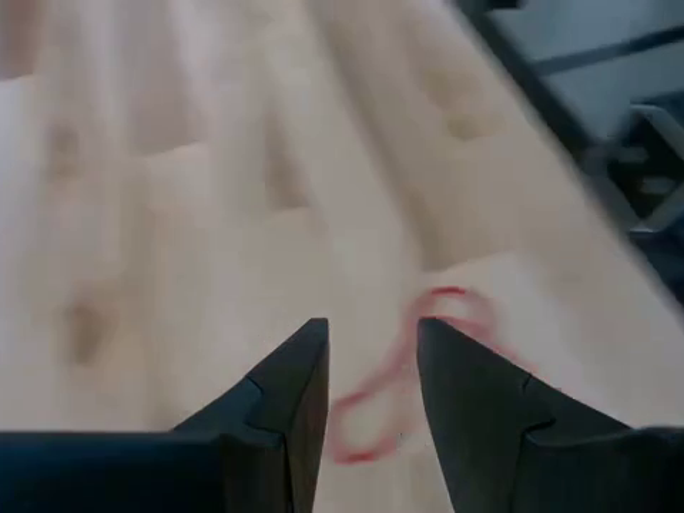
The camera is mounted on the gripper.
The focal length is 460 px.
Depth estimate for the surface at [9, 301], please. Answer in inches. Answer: About 8.4 inches
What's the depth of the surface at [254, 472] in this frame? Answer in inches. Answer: About 1.6 inches
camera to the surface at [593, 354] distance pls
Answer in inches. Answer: About 7.4 inches
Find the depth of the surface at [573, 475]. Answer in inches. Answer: About 1.9 inches
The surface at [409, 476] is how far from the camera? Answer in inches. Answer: About 6.7 inches
